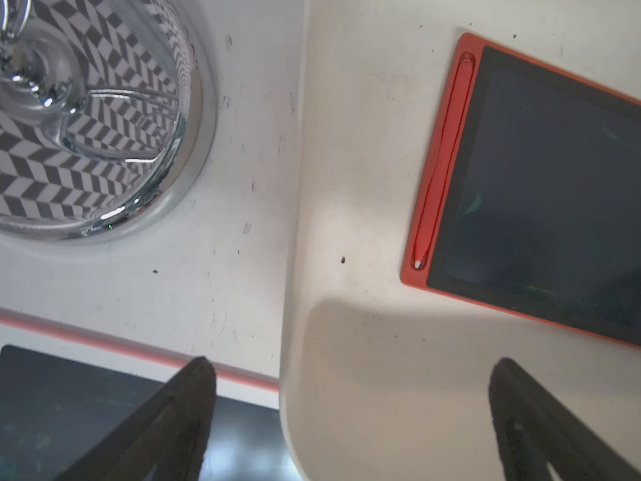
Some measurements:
the surface at <216, 125> range from camera (centimetres): 19.2
depth of the surface at <290, 106> (centimetres): 19.7
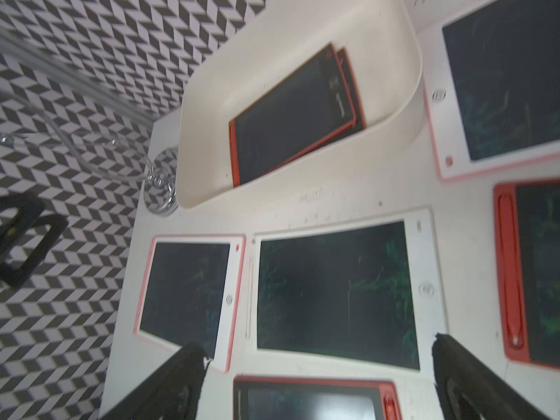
the surface at <529, 163> range from camera (centimetres): 20.2
depth of the surface at <448, 178> (centimetres): 23.6
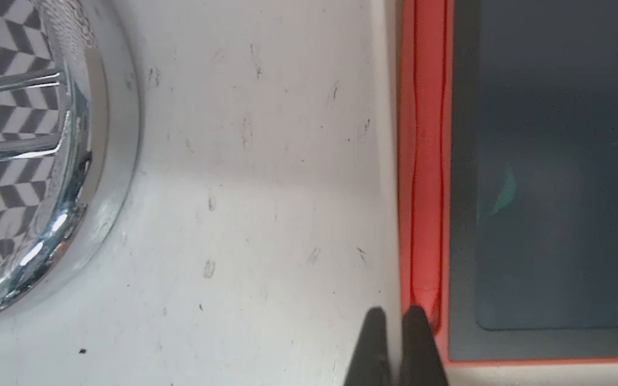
the surface at <403, 51> range from camera (centimetres): 14.9
depth of the surface at <404, 279> (centimetres): 15.6
